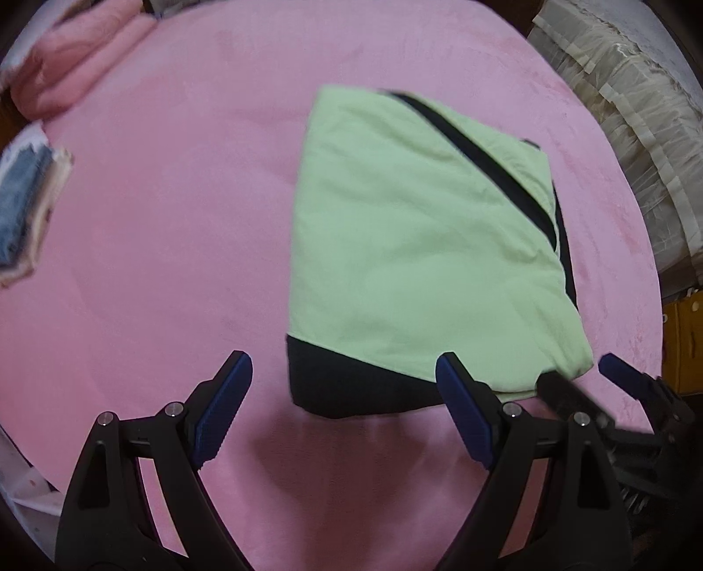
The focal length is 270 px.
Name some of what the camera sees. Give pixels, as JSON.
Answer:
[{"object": "cream ruffled curtain", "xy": [633, 132]}, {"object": "light green garment", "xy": [422, 246]}, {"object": "pink bed cover", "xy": [167, 246]}]

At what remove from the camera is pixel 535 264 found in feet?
0.791
